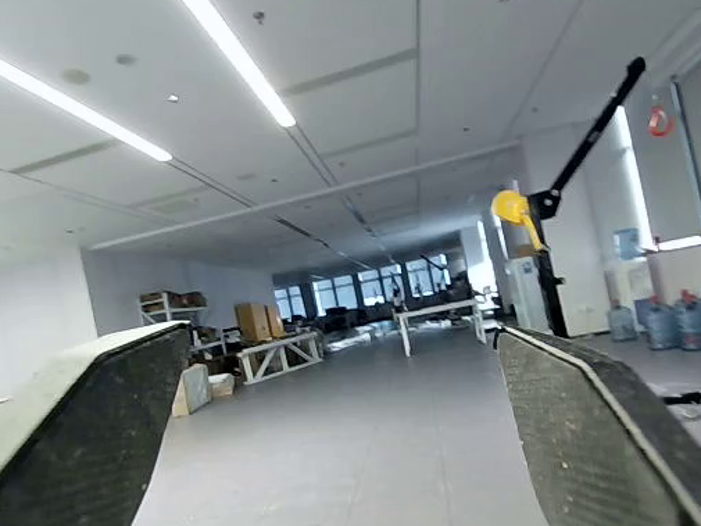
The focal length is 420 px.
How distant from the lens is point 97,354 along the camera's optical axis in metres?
0.065

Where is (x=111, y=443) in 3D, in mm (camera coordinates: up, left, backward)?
(-28, 38, -64)

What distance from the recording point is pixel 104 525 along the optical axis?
61 mm

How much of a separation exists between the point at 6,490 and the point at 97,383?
18 millimetres

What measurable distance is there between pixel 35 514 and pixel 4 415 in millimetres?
13

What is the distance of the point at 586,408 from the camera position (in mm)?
61

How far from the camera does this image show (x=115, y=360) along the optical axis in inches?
2.63

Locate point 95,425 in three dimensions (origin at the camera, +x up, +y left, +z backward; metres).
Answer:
(-0.024, 0.038, -0.061)

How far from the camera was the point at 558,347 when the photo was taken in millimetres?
71

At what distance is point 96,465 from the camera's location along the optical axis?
0.061 metres

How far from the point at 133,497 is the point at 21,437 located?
0.093ft

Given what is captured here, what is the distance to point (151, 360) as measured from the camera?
0.078 metres

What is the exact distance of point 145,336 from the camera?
7.7cm

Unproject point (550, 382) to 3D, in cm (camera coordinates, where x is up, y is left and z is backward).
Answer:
(-2.1, -3.5, -7.1)

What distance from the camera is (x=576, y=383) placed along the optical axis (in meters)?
0.063
